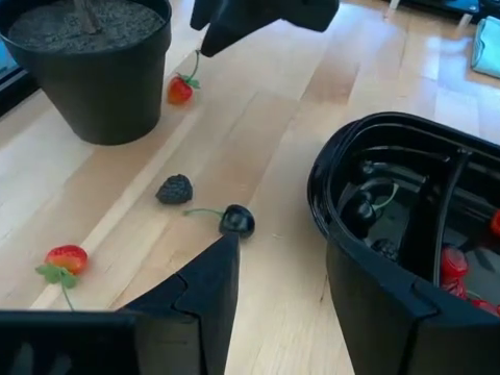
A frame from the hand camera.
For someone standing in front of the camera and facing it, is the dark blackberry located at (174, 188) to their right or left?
right
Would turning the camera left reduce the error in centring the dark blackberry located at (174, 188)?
yes
